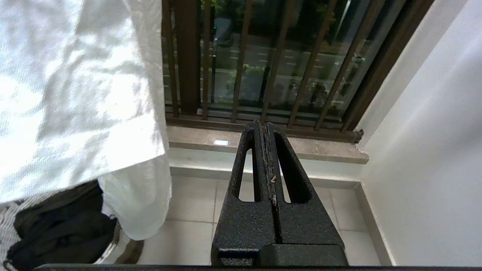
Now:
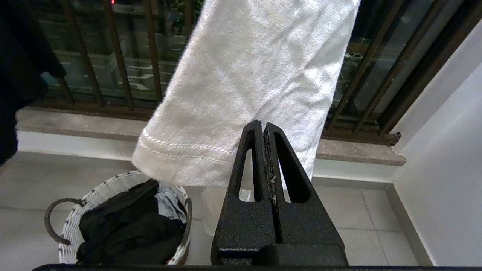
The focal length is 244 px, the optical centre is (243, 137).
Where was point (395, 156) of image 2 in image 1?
[358, 154]
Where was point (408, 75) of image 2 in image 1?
[365, 70]
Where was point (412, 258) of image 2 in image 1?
[375, 257]
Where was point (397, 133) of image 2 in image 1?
[360, 130]
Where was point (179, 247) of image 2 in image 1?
[110, 245]
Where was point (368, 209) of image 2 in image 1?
[334, 208]
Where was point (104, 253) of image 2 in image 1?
[33, 252]
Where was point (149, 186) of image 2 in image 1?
[93, 184]
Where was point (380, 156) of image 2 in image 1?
[342, 153]
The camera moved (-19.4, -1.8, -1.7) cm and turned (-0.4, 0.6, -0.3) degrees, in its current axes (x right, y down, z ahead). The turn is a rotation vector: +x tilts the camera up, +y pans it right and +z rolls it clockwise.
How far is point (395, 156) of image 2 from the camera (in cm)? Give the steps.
In image 1: (358, 154)
Lens distortion: small
Without the rotation = (358, 154) rotated by (0.4, -0.6, 0.3) degrees = (355, 153)
Disparity in x = 355 − 395 = -40 px
Pixels from centre = 355 − 243 = 112 px
Depth = (focal length × move right − pixels from centre × move ahead) / disparity = (244 × (-19.4) − 112 × (-1.7)) / (-40) = (-4733.6 − (-190.4)) / (-40) = -4543.2 / (-40) = 113.6 cm
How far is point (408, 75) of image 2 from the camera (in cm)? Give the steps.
In image 1: (365, 70)
Lens distortion: small
Without the rotation = (365, 70) rotated by (0.4, -0.6, 0.3) degrees = (362, 69)
Disparity in x = 362 − 408 = -46 px
Pixels from centre = 362 − 243 = 119 px
Depth = (focal length × move right − pixels from centre × move ahead) / disparity = (244 × (-19.4) − 119 × (-1.7)) / (-46) = (-4733.6 − (-202.3)) / (-46) = -4531.3 / (-46) = 98.5 cm
